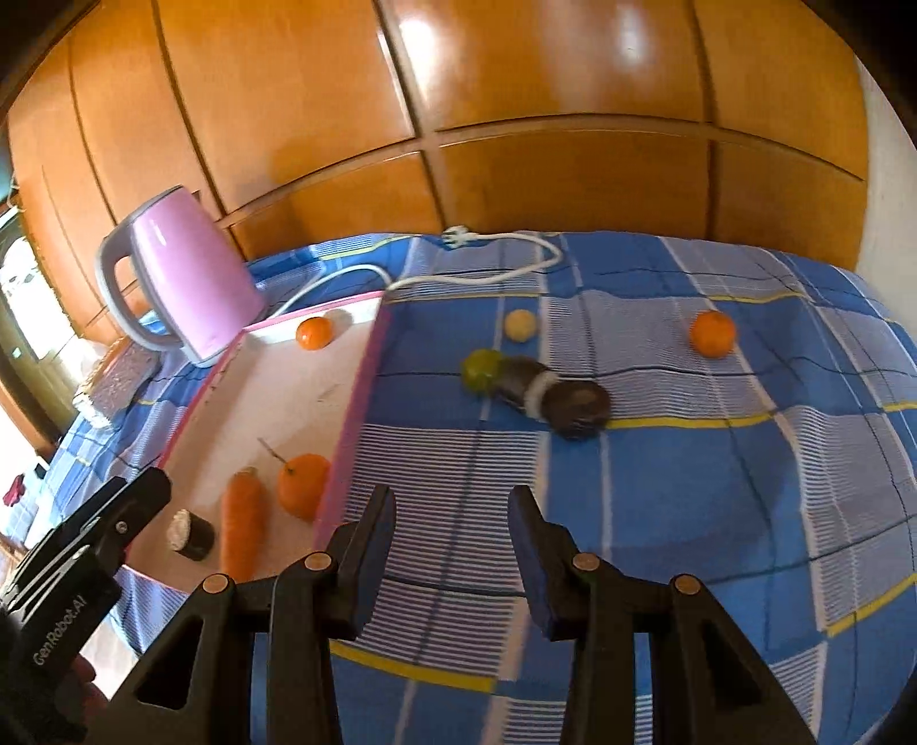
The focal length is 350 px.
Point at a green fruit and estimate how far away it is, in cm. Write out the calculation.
Location: (482, 365)
Endpoints: (473, 392), (485, 348)
Apparent size = sqrt((485 - 473)^2 + (392 - 348)^2) = 46 px
Actual size: about 3.1 cm
Depth = focal length * actual size / apparent size = 350 * 3.1 / 46 = 23.6 cm
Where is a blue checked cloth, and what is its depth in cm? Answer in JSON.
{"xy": [749, 443], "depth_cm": 16.1}
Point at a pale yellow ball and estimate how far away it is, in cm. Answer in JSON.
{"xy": [520, 324], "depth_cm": 27.6}
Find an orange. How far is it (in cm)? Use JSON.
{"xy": [711, 329], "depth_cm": 20.6}
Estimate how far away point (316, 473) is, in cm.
18.9
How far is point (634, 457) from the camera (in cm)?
18.5
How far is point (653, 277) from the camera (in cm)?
30.5
